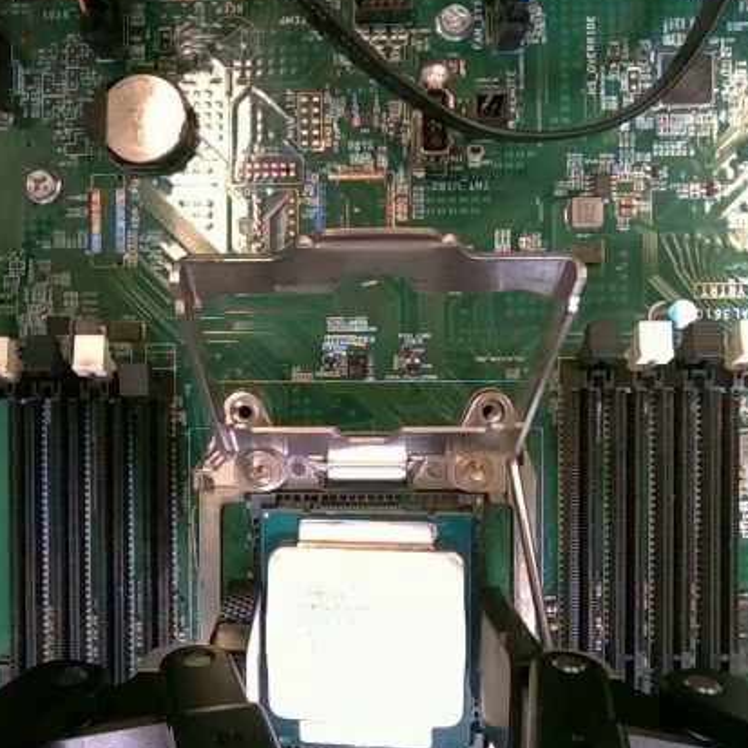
Along the viewing direction, how far away is the green circuit board (meters)?
0.164m.
Along the viewing direction, how far away is the round coin battery (meters)?
0.160m.
Before I do anything, I need to know how wide the round coin battery is. Answer in meters.
0.025m.
How far do you reckon the green circuit board near [276, 125] is from the round coin battery near [145, 122] (meters)?
0.029m.
